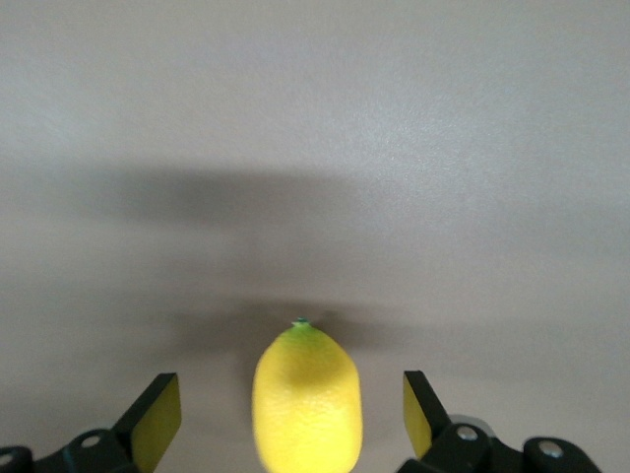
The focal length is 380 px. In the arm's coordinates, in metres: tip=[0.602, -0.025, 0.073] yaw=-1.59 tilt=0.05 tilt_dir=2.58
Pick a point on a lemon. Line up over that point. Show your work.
Lemon: pixel (306, 398)
Spot straight below the gripper: (299, 333)
Gap right in the picture ≈ 0.005 m
Gap up in the picture ≈ -0.021 m
Picture right, in the arm's axes = (cos(yaw), sin(yaw)) = (cos(-1.59), sin(-1.59)) = (-0.019, -1.000)
Picture up, in the arm's axes = (-sin(yaw), cos(yaw)) = (1.000, -0.019)
Move = gap right × picture right + gap up × picture up = 0.005 × (-0.019, -1.000) + (-0.021) × (1.000, -0.019) = (-0.021, -0.005) m
Target = tip + move = (0.602, -0.025) + (-0.021, -0.005) = (0.581, -0.030) m
Distance to move = √((-0.021)² + (-0.005)²) = 0.022 m
Already lined up (within 0.02 m)? 0.022 ≥ 0.02, so no
